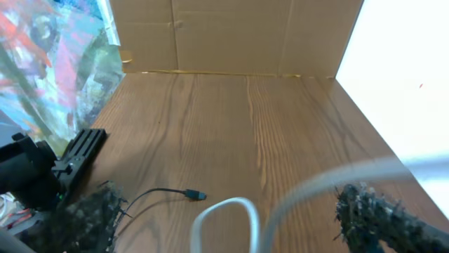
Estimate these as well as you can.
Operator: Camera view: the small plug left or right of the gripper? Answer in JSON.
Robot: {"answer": "left"}
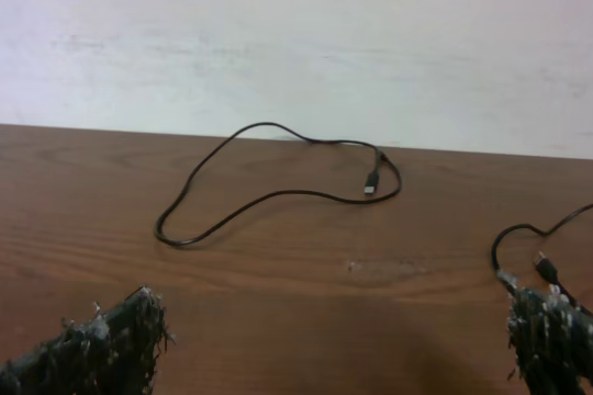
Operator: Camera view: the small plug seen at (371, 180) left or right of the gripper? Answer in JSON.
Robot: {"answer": "right"}
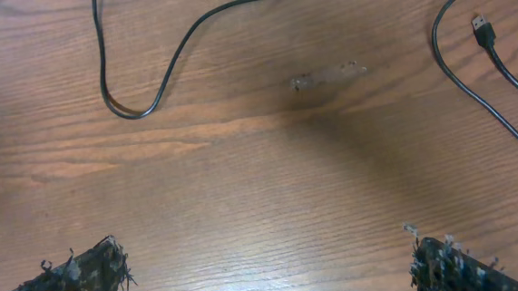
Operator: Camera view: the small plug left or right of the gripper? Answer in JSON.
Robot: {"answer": "right"}
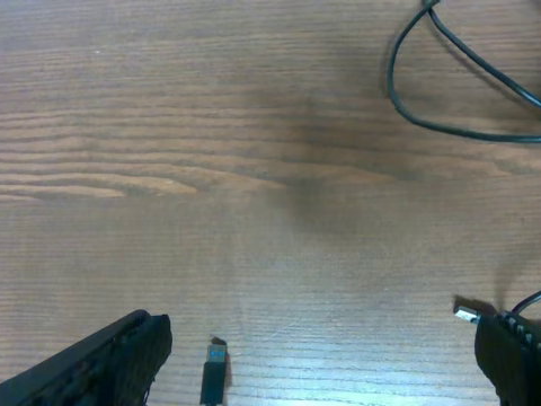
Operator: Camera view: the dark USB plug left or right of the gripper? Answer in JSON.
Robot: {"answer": "left"}
